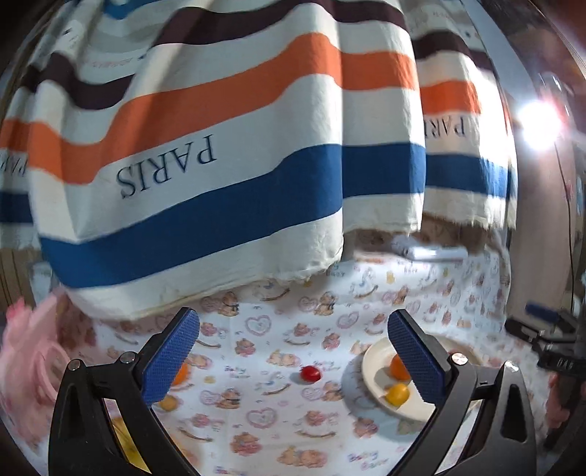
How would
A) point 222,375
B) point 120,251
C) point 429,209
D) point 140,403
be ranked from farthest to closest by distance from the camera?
point 429,209
point 222,375
point 120,251
point 140,403

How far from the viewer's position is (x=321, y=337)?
316 millimetres

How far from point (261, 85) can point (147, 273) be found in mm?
245

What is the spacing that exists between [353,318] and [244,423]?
215mm

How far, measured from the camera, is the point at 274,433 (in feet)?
0.59

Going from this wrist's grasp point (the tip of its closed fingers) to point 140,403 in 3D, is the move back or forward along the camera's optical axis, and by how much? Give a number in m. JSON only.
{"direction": "back", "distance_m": 0.089}

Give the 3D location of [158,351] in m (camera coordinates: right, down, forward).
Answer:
(-0.051, 0.041, 0.067)

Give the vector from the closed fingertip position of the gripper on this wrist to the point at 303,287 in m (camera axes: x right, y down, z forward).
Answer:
(0.016, 0.023, 0.165)

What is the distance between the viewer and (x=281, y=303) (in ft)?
0.96

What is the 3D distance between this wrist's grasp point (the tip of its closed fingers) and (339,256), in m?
0.10

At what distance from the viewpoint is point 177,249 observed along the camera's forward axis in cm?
21.8

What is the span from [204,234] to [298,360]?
0.23 m

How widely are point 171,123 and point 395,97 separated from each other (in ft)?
0.89

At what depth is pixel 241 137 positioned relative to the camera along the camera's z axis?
0.719 ft

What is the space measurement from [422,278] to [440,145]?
237 mm

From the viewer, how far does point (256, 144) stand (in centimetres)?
22.0

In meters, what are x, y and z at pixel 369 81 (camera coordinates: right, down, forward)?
(0.099, -0.208, 0.219)

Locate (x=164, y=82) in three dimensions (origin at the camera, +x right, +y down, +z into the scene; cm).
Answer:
(-14.5, -18.5, 17.6)

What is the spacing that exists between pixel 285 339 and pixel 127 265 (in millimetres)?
233

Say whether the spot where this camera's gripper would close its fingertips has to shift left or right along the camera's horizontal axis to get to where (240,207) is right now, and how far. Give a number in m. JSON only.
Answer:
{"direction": "left", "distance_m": 0.053}

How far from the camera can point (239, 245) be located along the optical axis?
0.765ft

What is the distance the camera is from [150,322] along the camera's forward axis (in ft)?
0.84

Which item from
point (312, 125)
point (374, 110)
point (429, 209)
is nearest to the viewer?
point (312, 125)

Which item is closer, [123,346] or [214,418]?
[214,418]

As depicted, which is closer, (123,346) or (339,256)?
(339,256)

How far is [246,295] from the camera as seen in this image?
0.28 m

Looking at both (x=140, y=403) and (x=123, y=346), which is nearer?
(x=140, y=403)
